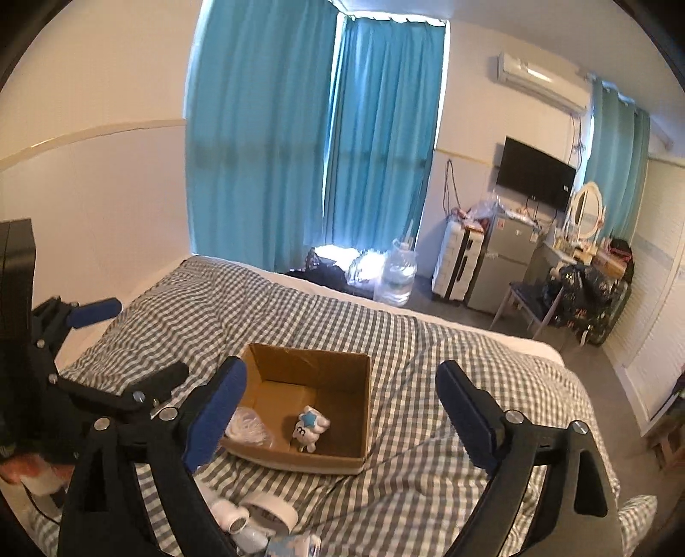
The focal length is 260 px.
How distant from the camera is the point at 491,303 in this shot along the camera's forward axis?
1912 millimetres

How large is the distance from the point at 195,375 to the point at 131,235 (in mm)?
578

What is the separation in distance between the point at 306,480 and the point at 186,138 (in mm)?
1117

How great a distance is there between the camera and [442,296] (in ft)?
6.62

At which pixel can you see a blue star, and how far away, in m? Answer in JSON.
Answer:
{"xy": [308, 418], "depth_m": 0.386}

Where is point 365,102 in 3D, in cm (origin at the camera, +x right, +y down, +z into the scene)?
(20.4, -163.5, 191.7)

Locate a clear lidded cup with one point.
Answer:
(251, 429)

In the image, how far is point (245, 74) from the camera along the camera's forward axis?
94.2cm

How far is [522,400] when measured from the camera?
0.37m

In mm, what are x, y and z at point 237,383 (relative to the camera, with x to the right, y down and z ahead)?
(-44, 40, 100)

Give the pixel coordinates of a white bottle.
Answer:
(229, 516)

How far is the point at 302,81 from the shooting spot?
141.0 cm

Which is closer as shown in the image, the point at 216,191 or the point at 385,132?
the point at 216,191

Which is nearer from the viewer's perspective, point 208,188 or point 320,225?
point 208,188

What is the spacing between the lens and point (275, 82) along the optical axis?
46.32 inches

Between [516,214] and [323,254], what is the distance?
5.636ft

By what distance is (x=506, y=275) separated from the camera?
178.5 centimetres

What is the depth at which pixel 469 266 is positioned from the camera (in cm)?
182.6

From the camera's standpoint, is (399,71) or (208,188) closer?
(208,188)

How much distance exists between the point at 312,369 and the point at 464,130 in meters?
2.22
